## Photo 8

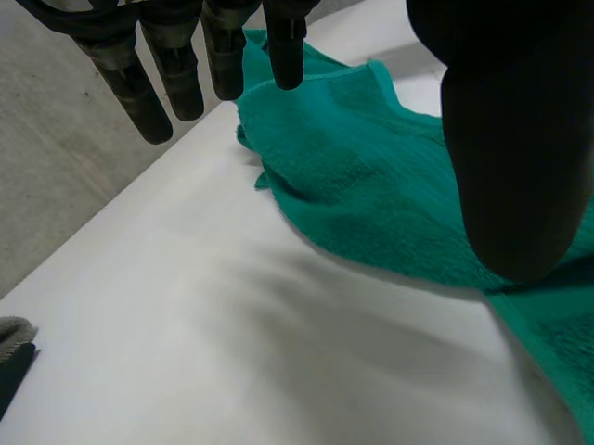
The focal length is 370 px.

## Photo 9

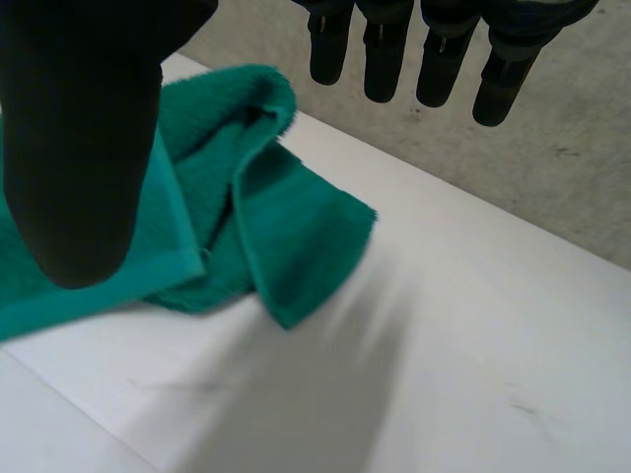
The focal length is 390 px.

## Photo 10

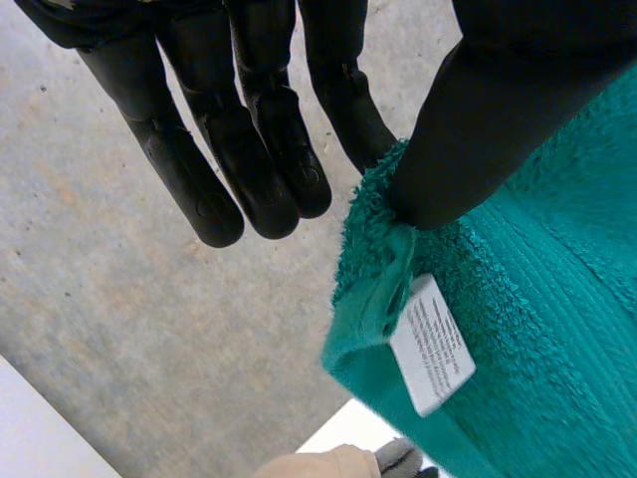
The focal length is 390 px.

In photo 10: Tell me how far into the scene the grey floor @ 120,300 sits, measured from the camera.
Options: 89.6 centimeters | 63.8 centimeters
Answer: 63.8 centimeters
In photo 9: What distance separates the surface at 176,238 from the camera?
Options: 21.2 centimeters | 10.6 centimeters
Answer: 21.2 centimeters
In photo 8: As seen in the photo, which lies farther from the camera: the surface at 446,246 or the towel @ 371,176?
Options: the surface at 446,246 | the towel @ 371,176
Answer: the towel @ 371,176
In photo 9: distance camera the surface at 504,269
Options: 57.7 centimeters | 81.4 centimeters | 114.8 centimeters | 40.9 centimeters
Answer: 40.9 centimeters
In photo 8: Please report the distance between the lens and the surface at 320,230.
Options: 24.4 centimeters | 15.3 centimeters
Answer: 24.4 centimeters
